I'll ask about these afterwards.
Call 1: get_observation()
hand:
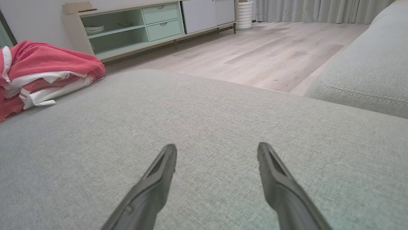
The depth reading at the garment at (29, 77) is 356 millimeters.
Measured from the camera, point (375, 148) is 156 millimeters away.
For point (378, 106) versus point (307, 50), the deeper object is point (307, 50).
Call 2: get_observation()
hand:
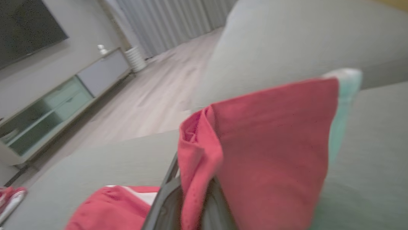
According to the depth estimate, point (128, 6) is 3499 millimeters from the camera.
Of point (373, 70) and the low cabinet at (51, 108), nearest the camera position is point (373, 70).
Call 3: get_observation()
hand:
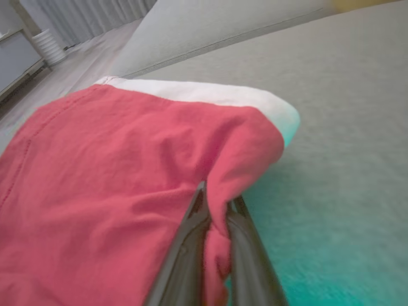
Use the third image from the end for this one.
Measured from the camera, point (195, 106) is 269 millimeters away.
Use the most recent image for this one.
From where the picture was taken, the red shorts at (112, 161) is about 106 millimeters away.
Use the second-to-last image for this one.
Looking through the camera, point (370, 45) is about 386 millimeters away.
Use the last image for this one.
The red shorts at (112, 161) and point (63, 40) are 4270 millimeters apart.
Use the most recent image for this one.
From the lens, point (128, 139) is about 111 millimeters away.
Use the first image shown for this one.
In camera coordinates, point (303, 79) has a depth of 1276 millimeters.
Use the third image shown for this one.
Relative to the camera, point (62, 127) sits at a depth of 128 millimeters.
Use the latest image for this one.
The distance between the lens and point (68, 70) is 2305 millimeters.
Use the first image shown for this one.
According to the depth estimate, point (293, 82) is 1238 millimeters from the camera.
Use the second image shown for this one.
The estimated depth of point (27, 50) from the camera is 1901 millimeters.
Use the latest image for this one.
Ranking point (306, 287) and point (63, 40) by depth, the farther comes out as point (63, 40).
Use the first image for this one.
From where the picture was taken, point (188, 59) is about 2012 millimeters away.
